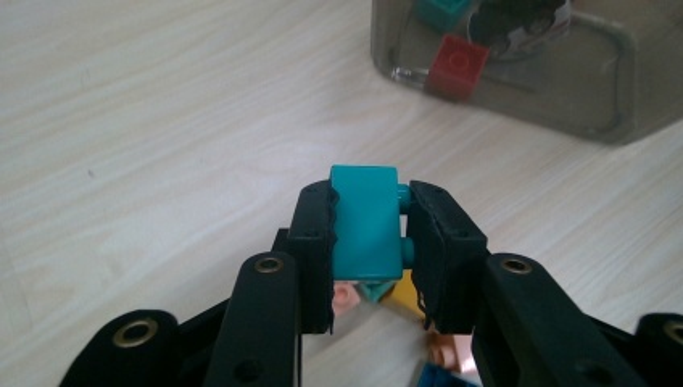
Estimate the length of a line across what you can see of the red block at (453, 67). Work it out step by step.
True size ~ 3.1 cm
Endpoints: (434, 60), (478, 77)
Size in the image = sqrt((478 - 434)**2 + (77 - 60)**2) = 47 px
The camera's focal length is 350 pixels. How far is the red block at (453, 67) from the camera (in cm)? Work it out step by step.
Depth = focal length * true size / size in the image = 350 * 3.1 / 47 = 23.1 cm
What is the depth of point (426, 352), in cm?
18.8
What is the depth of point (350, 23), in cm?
28.0
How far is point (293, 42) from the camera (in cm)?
27.1
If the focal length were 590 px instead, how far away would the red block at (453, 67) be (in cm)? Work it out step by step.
Depth = focal length * true size / size in the image = 590 * 3.1 / 47 = 38.9 cm
